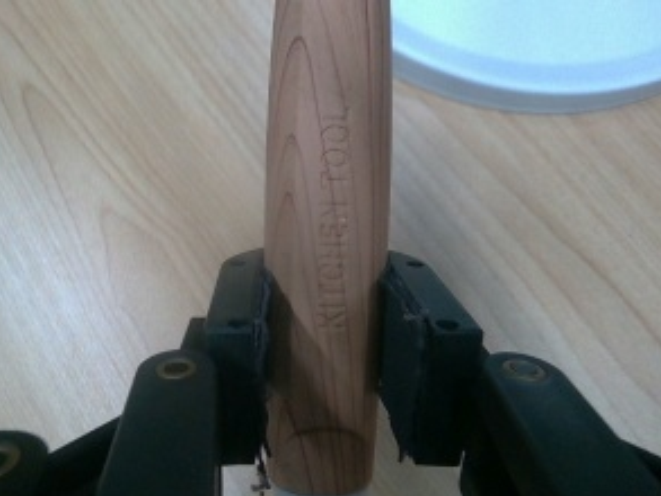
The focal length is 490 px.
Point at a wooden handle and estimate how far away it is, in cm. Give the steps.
Pixel: (330, 84)
Edges: (264, 246), (386, 248)
Apparent span = √((386 - 264)² + (248 - 246)²) = 122 px
Actual span ≈ 2.3 cm
Depth = focal length · actual span / apparent span = 490 · 2.3 / 122 = 9.2 cm
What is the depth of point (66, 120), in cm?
17.9
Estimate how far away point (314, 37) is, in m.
0.083
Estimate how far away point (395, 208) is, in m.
0.168
